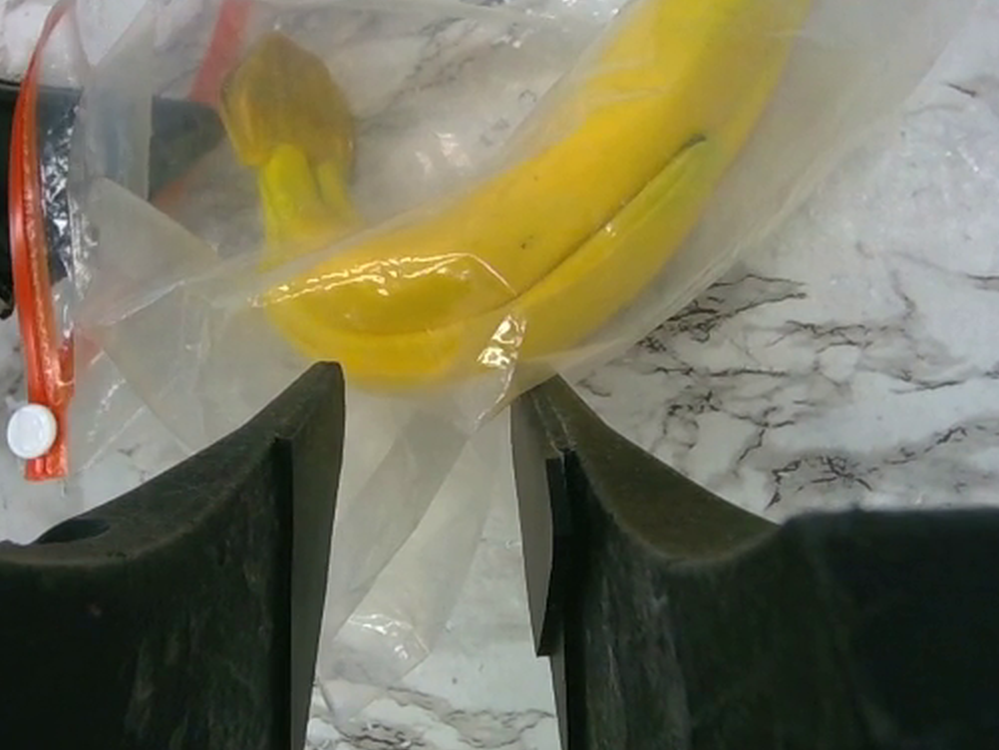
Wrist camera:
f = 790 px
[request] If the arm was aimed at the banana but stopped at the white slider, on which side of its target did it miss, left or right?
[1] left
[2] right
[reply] [1] left
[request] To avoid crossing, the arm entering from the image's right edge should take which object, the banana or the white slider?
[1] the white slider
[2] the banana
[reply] [2] the banana
